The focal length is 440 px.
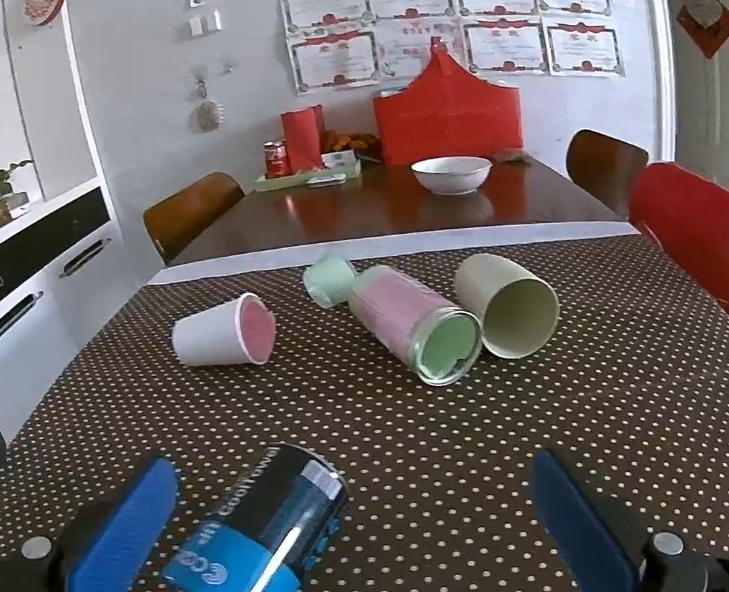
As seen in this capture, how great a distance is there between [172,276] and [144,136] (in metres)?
1.023

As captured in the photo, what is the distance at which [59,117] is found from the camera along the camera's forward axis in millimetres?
1346

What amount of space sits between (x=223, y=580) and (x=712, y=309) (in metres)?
0.545

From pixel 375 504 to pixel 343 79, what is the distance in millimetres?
1340

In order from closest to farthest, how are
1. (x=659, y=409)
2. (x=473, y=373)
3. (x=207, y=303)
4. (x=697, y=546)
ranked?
(x=697, y=546) < (x=659, y=409) < (x=473, y=373) < (x=207, y=303)

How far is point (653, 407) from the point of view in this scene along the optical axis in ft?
0.985

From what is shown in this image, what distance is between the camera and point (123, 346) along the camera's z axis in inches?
20.53

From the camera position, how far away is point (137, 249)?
1644 millimetres

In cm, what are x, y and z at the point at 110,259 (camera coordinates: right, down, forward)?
(-99.7, -16.2, 153.2)

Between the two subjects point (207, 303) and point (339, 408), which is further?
point (207, 303)

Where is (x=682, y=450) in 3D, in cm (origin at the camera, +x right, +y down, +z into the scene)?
(24.2, 11.1, 25.4)

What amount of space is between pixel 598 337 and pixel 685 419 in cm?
13.3

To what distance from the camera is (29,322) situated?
42.45 inches

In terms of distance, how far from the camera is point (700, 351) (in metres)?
0.344

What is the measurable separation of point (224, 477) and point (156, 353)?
0.807 feet

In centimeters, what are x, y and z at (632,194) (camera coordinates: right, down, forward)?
(57.6, -22.8, 81.0)

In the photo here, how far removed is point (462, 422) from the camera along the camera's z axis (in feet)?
1.087

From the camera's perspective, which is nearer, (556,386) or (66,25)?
(556,386)

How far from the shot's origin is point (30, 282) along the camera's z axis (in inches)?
43.00

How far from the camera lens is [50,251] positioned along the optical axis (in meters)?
1.196

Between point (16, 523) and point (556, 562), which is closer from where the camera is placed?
point (556, 562)

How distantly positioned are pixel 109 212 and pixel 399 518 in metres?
1.711

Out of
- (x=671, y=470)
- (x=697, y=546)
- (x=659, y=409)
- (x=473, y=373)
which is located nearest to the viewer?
(x=697, y=546)
